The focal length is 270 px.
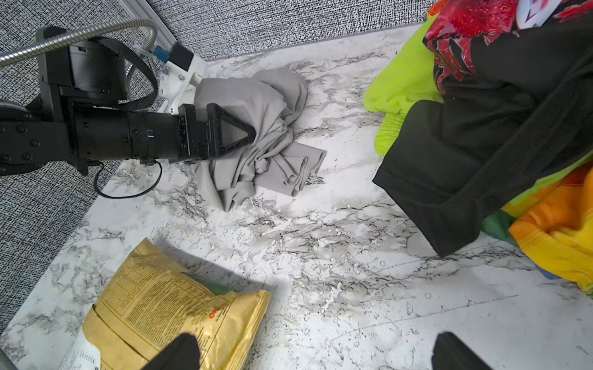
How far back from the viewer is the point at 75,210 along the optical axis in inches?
26.02

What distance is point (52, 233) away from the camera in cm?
62.6

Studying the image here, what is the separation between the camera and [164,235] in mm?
473

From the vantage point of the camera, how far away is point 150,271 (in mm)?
358

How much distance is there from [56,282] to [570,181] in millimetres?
794

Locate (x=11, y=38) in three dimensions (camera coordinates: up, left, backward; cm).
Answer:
(26.1, 54.1, -56.6)

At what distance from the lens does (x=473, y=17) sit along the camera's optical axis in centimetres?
23.8

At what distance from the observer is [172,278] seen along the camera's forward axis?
1.108ft

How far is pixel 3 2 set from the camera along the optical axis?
555 mm

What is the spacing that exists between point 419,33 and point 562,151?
0.216m

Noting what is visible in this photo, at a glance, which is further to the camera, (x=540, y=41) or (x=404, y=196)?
(x=404, y=196)

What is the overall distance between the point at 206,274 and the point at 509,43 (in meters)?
0.413

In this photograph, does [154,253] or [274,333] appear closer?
[274,333]

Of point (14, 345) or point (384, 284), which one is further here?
point (14, 345)

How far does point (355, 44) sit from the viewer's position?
51.9 cm

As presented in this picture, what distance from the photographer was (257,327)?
28.0 cm

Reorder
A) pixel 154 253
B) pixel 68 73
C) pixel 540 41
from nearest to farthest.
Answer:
pixel 540 41 → pixel 68 73 → pixel 154 253

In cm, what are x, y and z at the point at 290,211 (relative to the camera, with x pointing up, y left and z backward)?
(-3.6, 0.9, -38.0)

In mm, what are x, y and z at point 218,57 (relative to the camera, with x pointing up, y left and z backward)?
(337, 219, -795)

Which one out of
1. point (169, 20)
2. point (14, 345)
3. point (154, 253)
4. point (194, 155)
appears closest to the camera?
point (194, 155)

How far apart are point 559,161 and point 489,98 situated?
0.070 meters

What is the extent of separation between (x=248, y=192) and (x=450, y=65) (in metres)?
0.311

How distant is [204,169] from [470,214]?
0.371m
